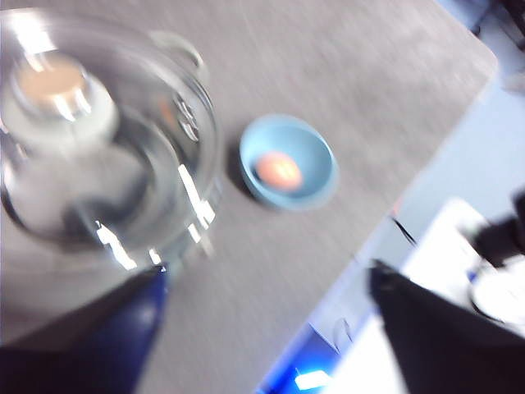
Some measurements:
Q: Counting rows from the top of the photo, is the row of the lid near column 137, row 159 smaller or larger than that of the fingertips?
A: The row number is smaller for the lid near column 137, row 159.
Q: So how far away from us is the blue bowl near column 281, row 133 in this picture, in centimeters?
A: It's roughly 47.1 cm from the lens.
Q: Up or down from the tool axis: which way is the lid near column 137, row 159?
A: The gripper should go down.
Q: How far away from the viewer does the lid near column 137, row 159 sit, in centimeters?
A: The depth is 37.8 cm.
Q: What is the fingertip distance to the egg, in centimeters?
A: It's 32.1 cm.
